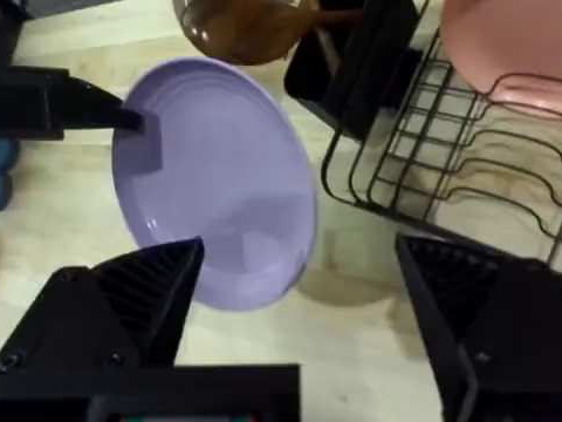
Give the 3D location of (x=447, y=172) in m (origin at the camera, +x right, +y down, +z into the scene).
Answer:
(0.166, -0.038, 0.420)

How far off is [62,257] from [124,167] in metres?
0.446

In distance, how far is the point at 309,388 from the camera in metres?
0.449

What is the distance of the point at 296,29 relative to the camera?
34.3 cm

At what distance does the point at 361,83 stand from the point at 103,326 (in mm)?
327

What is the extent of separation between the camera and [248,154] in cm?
29.3

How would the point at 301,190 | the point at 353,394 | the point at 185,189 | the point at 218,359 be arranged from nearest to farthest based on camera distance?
the point at 301,190 → the point at 185,189 → the point at 353,394 → the point at 218,359

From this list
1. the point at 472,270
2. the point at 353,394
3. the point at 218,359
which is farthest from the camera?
the point at 218,359

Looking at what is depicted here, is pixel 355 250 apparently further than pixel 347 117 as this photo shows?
Yes

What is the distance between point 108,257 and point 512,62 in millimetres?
570

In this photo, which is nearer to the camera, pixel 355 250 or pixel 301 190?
pixel 301 190

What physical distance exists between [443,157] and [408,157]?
0.115 feet

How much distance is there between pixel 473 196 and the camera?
409 mm

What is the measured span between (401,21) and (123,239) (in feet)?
1.540

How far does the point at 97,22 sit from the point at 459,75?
0.666m

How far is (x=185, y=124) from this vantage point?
0.305 m

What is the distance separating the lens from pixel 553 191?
1.167 feet

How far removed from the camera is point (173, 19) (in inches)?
27.06

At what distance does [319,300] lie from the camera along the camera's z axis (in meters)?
0.464

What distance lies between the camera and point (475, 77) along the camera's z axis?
1.309ft

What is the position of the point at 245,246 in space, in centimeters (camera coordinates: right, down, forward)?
(-2.5, 2.6, 30.8)

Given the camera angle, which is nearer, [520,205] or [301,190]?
[301,190]

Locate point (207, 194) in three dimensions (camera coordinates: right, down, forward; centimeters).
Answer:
(-5.4, -1.3, 31.9)
